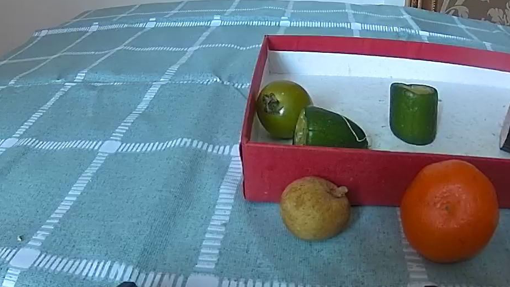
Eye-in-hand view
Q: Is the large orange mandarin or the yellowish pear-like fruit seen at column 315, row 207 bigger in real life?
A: the large orange mandarin
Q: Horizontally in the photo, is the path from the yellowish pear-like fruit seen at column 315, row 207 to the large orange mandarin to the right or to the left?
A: right
